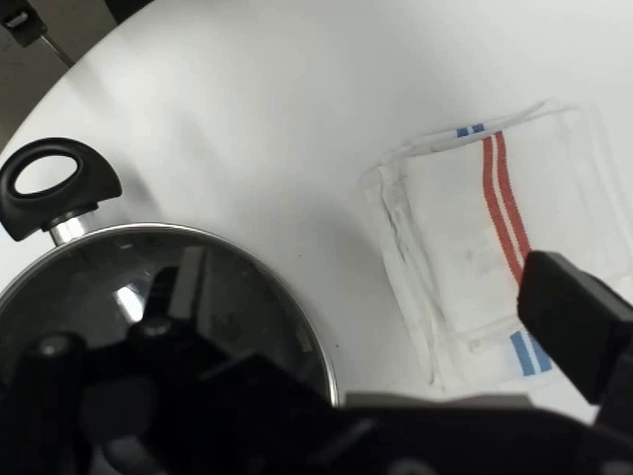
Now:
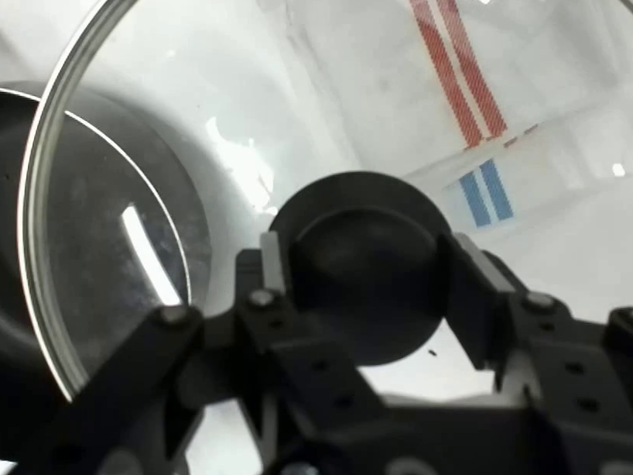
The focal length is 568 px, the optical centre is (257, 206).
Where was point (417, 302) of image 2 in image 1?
moved
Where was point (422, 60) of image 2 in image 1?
[494, 238]
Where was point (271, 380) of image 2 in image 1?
on the gripper
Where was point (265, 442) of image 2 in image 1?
on the gripper
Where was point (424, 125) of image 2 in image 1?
[495, 288]
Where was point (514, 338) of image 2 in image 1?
on the gripper
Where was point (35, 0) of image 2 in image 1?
[177, 160]
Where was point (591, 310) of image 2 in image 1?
hidden
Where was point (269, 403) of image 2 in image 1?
on the gripper
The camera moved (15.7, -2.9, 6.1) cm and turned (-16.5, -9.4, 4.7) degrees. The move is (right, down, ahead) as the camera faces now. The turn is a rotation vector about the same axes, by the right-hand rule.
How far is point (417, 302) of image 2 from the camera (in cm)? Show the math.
Same point in image 1: it moved, so can't triangulate
Estimated depth ≈ 15.2 cm
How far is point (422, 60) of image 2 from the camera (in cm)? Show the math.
Same point in image 1: (494, 238)
Lens distortion: small
Corrected for the turn = (494, 238) rotated by (16.5, 9.4, -4.7) degrees = (618, 41)
Shift in x = 618 − 422 = 196 px
Pixels from centre = 618 − 257 = 361 px
Depth = (focal length × move right − pixels from centre × move ahead) / shift = (568 × 15.7 − 361 × 6.1) / 196 = (8917.6 − 2202.1) / 196 = 6715.5 / 196 = 34.3 cm
